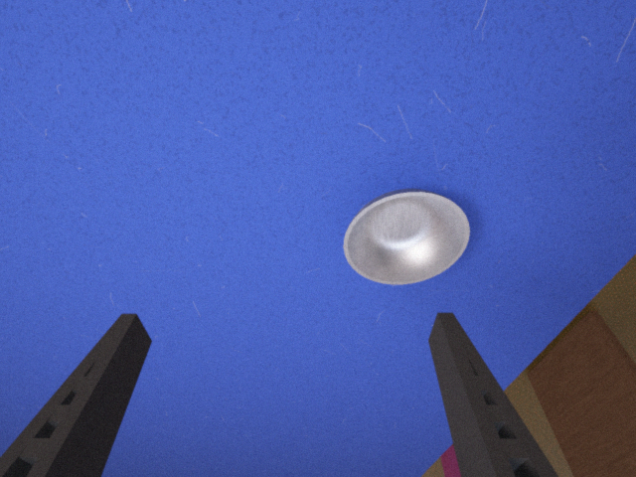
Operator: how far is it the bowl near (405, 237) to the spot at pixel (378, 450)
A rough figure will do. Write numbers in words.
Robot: five hundred fifteen millimetres
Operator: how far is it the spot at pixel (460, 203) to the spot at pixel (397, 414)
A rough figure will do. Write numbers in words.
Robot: three hundred eighty-nine millimetres
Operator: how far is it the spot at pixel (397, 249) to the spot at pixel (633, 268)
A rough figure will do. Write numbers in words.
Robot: one thousand eight hundred thirty-eight millimetres
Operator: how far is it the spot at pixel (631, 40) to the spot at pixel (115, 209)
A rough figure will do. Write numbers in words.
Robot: three hundred fifty-two millimetres
